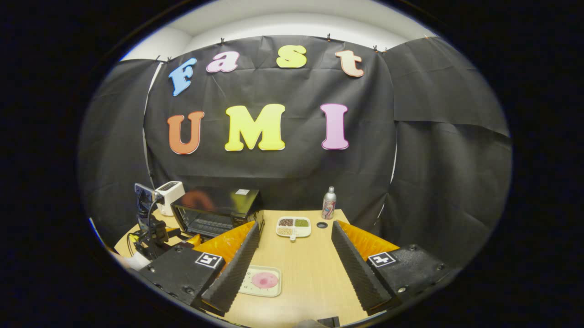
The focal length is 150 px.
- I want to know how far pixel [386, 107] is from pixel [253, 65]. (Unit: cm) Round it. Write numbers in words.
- Ninety-five centimetres.
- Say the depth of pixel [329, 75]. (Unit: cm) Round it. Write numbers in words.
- Seventy-four centimetres.
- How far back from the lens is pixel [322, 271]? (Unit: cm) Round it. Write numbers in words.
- Thirty-five centimetres.
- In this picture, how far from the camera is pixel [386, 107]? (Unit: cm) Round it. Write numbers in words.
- Seventy-six centimetres.
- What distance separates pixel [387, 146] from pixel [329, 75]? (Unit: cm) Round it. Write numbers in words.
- Sixty-five centimetres.
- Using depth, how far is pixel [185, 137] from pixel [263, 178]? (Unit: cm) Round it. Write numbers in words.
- Sixty-one centimetres.
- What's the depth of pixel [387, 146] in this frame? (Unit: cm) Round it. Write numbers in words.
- Eighty-one centimetres.
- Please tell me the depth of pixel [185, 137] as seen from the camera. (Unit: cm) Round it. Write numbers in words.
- Seventy-four centimetres.
